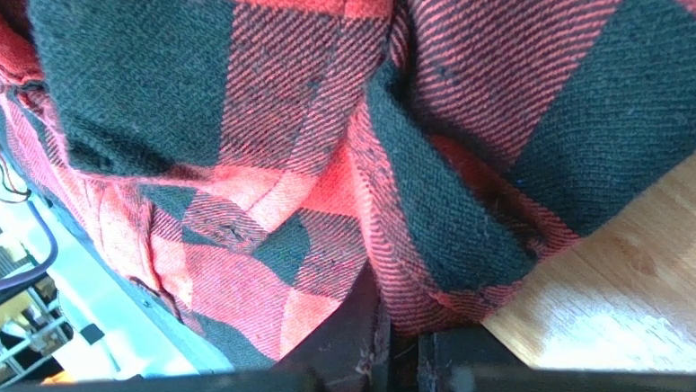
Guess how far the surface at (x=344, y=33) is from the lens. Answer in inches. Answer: 3.6in.
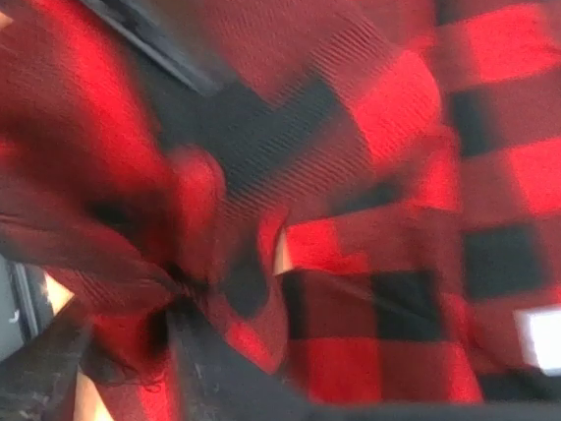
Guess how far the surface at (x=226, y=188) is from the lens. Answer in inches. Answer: 4.6in.
